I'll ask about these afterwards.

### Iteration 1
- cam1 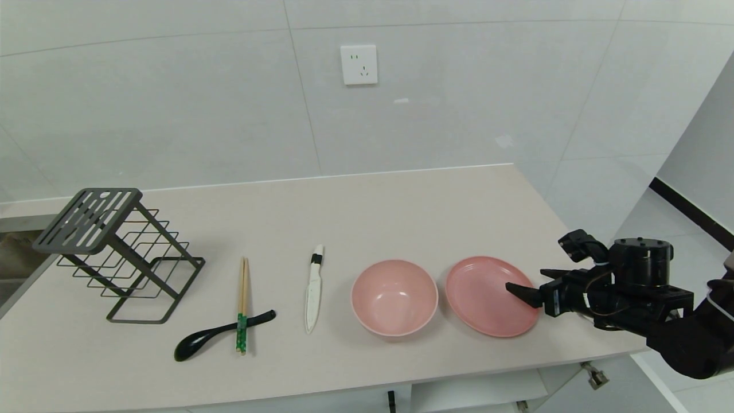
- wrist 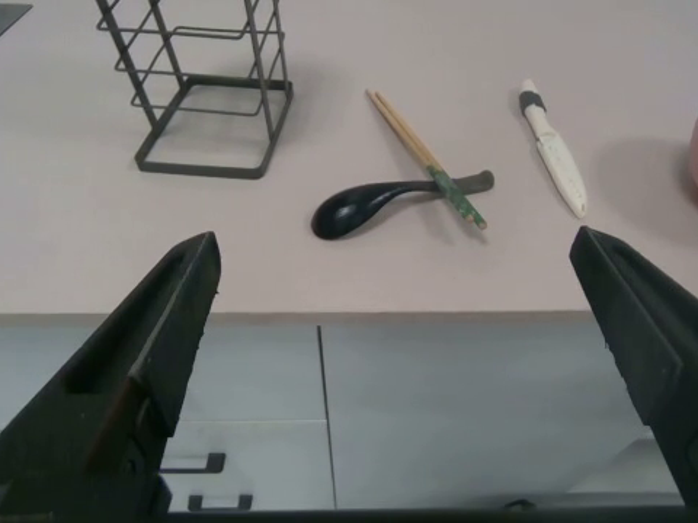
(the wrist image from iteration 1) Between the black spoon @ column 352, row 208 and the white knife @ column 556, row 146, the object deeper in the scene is the white knife.

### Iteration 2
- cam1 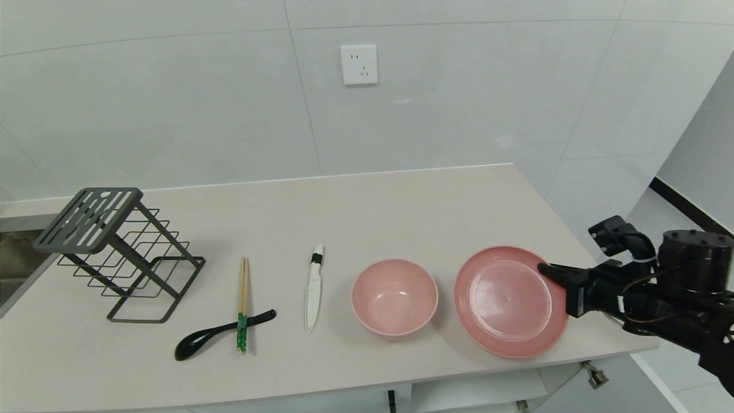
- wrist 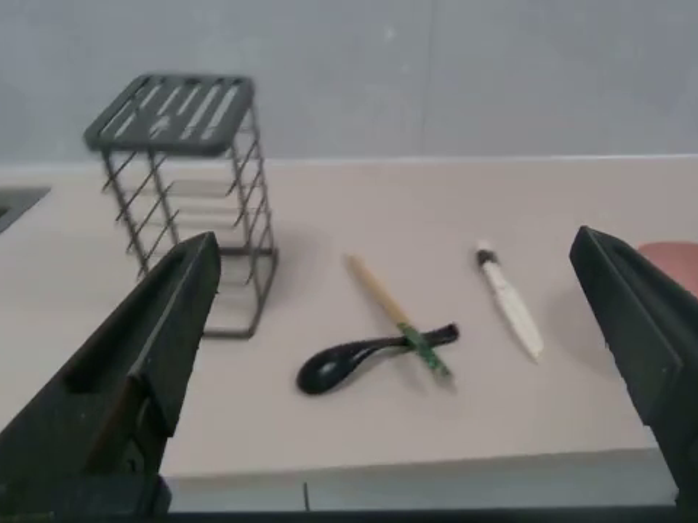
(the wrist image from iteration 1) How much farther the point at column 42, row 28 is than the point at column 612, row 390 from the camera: 147 mm.
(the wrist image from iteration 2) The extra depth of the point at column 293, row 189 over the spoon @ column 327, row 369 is 349 mm.
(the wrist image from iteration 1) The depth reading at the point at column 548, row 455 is 666 mm.
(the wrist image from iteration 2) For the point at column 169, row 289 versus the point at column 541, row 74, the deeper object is the point at column 541, row 74.
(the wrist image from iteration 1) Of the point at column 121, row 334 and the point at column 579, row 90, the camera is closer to the point at column 121, row 334.
